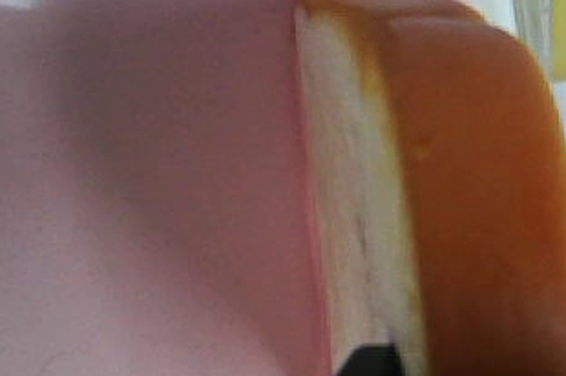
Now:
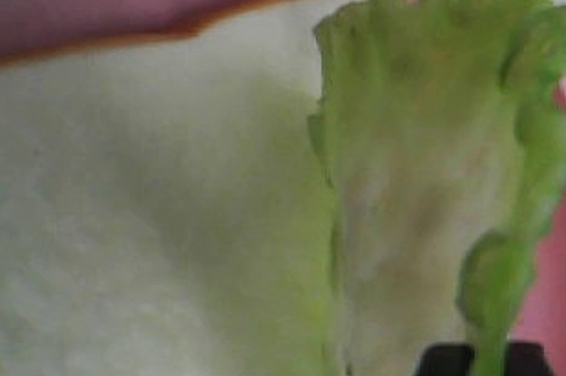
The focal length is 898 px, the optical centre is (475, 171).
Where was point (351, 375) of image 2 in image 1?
hidden
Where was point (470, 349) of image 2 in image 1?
on the gripper
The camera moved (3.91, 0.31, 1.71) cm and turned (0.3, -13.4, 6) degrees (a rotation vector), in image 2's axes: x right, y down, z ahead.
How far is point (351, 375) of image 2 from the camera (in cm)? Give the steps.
Match in image 1: hidden, so can't triangulate
Depth by eye ≈ 14.5 cm
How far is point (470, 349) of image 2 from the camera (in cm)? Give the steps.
Match in image 1: it moves with the camera, so can't triangulate
Depth by eye ≈ 11.5 cm
